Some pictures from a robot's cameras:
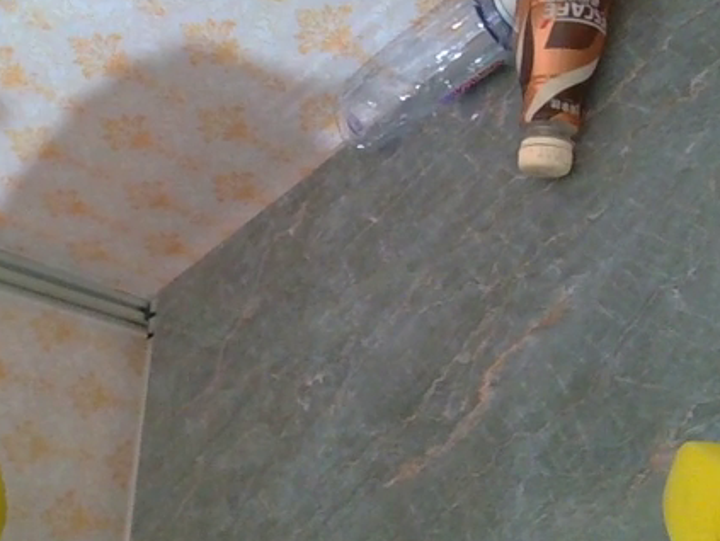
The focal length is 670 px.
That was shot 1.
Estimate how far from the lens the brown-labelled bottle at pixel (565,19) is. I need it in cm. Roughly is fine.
40
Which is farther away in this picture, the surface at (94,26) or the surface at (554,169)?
surface at (94,26)
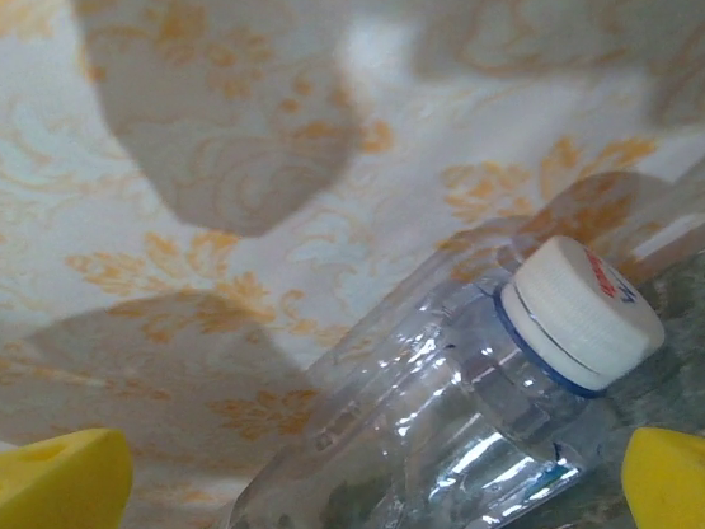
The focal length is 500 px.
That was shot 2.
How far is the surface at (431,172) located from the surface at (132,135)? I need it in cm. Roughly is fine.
6
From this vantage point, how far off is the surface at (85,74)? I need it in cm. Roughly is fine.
9
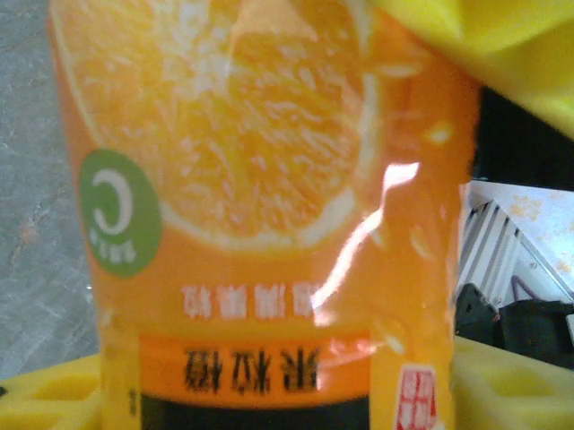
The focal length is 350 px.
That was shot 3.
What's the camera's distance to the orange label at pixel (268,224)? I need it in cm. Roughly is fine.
5
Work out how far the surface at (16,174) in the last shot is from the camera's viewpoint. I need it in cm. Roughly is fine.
30
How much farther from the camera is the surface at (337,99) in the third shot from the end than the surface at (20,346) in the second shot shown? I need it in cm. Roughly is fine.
43
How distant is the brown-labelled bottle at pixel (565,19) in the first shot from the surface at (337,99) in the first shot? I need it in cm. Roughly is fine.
24
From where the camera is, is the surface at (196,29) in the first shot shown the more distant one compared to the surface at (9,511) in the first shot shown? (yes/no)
No.
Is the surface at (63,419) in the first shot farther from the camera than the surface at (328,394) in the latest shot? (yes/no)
Yes.
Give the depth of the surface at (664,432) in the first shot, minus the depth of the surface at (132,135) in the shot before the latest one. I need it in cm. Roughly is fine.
24
